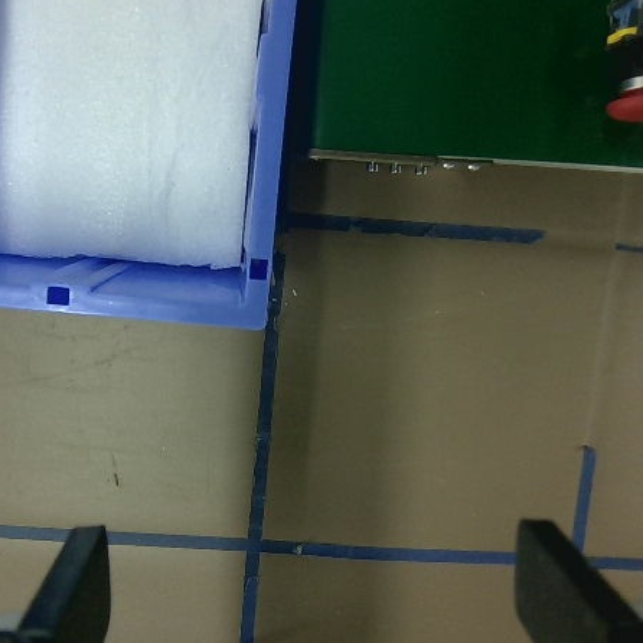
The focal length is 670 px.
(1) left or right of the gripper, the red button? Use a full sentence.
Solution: Measured against the claw, the red button lies right.
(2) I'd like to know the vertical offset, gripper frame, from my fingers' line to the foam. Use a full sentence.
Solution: In end-effector coordinates, the vertical delta from the gripper's pointing axis to the foam is 180 mm up.
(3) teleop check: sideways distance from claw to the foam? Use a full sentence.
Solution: The sideways correction needed to align the end effector with the foam is 96 mm left.
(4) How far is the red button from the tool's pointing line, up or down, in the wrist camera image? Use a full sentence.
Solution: The TCP, moving up or down in the tool frame to center on the red button, needs to go 140 mm up.
